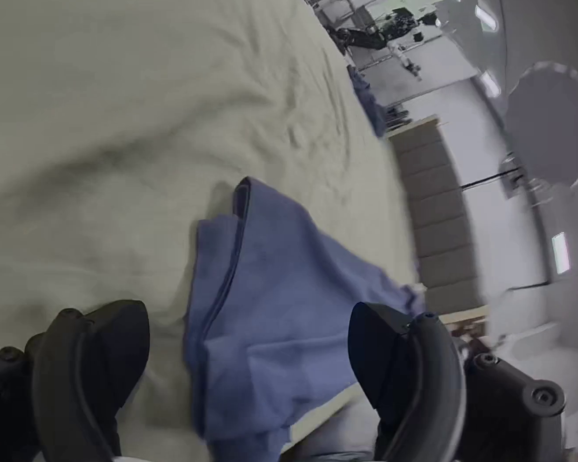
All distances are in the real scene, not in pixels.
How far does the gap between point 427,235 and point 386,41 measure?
7.495 feet

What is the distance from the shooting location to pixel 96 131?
0.254 feet

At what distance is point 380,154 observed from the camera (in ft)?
2.811

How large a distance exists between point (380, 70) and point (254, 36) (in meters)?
3.738

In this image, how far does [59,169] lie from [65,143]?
11 millimetres

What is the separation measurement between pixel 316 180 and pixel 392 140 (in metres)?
1.486

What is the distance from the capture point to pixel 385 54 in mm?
2994

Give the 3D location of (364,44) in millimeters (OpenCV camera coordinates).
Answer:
(931, -2021, 2191)

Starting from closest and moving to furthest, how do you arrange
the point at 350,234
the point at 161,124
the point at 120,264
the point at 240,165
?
the point at 120,264 → the point at 161,124 → the point at 240,165 → the point at 350,234

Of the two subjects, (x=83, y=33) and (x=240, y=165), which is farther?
(x=240, y=165)

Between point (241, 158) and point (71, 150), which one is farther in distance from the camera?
point (241, 158)

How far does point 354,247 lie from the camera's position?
0.337 meters

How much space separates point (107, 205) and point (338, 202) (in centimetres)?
26.6

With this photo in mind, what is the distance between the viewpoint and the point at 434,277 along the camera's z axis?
117.4 centimetres

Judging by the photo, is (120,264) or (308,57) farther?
(308,57)

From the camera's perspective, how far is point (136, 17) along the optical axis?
9.5 centimetres

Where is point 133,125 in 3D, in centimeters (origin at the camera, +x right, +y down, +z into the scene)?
(-7.2, -4.9, 9.4)

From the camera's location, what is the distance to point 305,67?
1.140 feet

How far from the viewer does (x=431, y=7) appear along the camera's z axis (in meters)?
2.364

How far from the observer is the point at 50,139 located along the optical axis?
0.060 m

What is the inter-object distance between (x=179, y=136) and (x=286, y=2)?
58.8 cm

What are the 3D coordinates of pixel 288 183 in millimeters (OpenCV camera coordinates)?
(0, -41, 211)

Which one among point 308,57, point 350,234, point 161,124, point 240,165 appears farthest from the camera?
point 308,57
